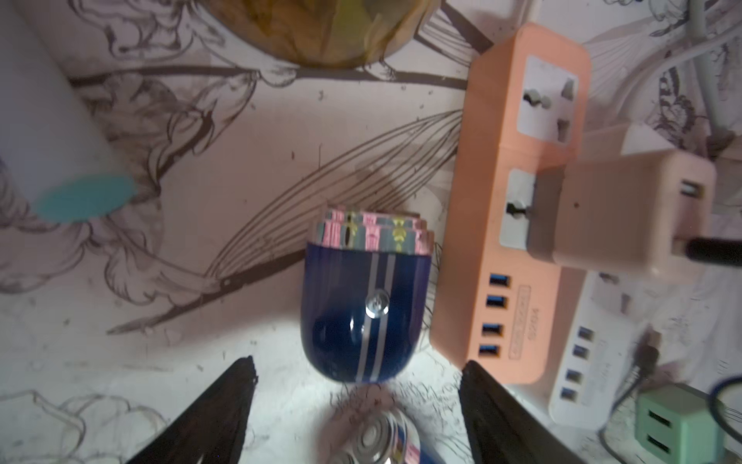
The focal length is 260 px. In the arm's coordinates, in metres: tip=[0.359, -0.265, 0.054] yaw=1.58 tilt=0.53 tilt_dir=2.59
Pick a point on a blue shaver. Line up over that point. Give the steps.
Blue shaver: at (365, 304)
Where the gripper would land: (352, 361)
Error right in the image ≈ 0.004 m
Error up in the image ≈ 0.022 m
Image right, in the arm's axes = (cos(yaw), sin(yaw)) = (cos(1.58), sin(1.58)) = (-0.009, 1.000)
Image up, in the arm's axes = (-sin(yaw), cos(yaw)) = (-1.000, -0.009)
Move = error right × image right + error up × image up = 0.004 × (-0.009, 1.000) + 0.022 × (-1.000, -0.009) = (-0.022, 0.004) m
New position = tip + move = (0.359, -0.265) + (-0.022, 0.004) = (0.337, -0.261) m
Length of the move = √((-0.022)² + 0.004²) = 0.022 m
Already lined up (within 0.02 m)? 0.022 ≥ 0.02, so no
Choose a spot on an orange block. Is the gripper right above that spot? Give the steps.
Orange block: at (483, 209)
Where the gripper would land: (352, 361)
Error right in the image ≈ 0.065 m
Error up in the image ≈ 0.058 m
Image right, in the arm's axes = (cos(yaw), sin(yaw)) = (cos(1.58), sin(1.58)) = (-0.009, 1.000)
Image up, in the arm's axes = (-sin(yaw), cos(yaw)) = (-1.000, -0.009)
Move = error right × image right + error up × image up = 0.065 × (-0.009, 1.000) + 0.058 × (-1.000, -0.009) = (-0.059, 0.064) m
New position = tip + move = (0.359, -0.265) + (-0.059, 0.064) = (0.300, -0.201) m
Length of the move = √((-0.059)² + 0.064²) = 0.087 m
Lined up (within 0.02 m)? 0.087 ≥ 0.02, so no
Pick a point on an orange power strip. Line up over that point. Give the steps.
Orange power strip: at (502, 240)
Where the gripper would land: (352, 361)
Error right in the image ≈ 0.072 m
Error up in the image ≈ 0.044 m
Image right, in the arm's axes = (cos(yaw), sin(yaw)) = (cos(1.58), sin(1.58)) = (-0.009, 1.000)
Image up, in the arm's axes = (-sin(yaw), cos(yaw)) = (-1.000, -0.009)
Move = error right × image right + error up × image up = 0.072 × (-0.009, 1.000) + 0.044 × (-1.000, -0.009) = (-0.045, 0.072) m
New position = tip + move = (0.359, -0.265) + (-0.045, 0.072) = (0.314, -0.193) m
Length of the move = √((-0.045)² + 0.072²) = 0.085 m
Already lined up (within 0.02 m)? 0.085 ≥ 0.02, so no
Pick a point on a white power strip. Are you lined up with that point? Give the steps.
White power strip: at (582, 361)
Where the gripper would land: (352, 361)
Error right in the image ≈ 0.129 m
Error up in the image ≈ -0.018 m
Image right, in the arm's axes = (cos(yaw), sin(yaw)) = (cos(1.58), sin(1.58)) = (-0.009, 1.000)
Image up, in the arm's axes = (-sin(yaw), cos(yaw)) = (-1.000, -0.009)
Move = error right × image right + error up × image up = 0.129 × (-0.009, 1.000) + (-0.018) × (-1.000, -0.009) = (0.017, 0.129) m
New position = tip + move = (0.359, -0.265) + (0.017, 0.129) = (0.376, -0.136) m
Length of the move = √(0.017² + 0.129²) = 0.130 m
Lined up (within 0.02 m)? 0.130 ≥ 0.02, so no
